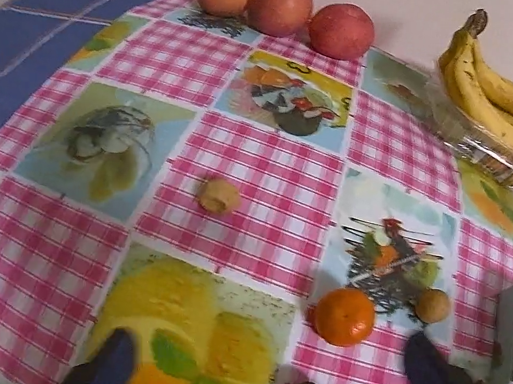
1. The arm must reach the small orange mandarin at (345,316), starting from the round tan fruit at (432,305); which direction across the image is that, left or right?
Left
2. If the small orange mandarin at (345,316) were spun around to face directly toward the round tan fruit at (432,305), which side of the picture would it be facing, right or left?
Right
